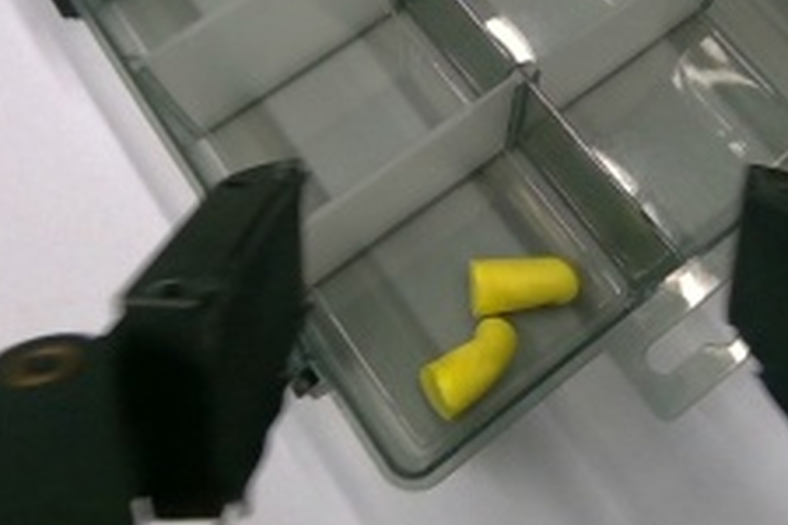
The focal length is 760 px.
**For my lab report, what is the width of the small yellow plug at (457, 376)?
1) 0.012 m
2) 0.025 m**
1

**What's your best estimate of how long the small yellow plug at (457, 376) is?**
0.023 m.

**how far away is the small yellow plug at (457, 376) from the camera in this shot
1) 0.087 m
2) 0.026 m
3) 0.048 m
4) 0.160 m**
4

